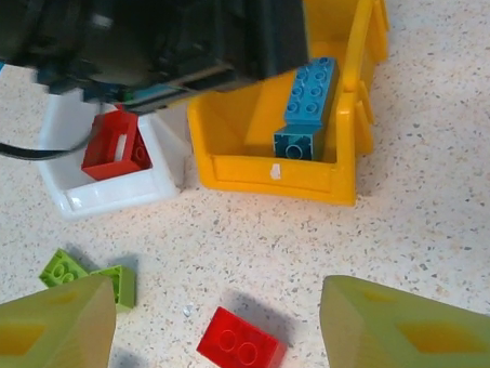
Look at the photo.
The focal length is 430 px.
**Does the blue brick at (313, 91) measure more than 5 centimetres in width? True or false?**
False.

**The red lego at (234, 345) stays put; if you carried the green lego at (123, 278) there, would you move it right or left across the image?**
right

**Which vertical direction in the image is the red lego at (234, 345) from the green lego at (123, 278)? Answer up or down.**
down

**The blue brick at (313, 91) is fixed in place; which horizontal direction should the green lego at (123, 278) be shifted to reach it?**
right

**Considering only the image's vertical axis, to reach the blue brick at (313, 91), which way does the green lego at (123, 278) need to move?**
up

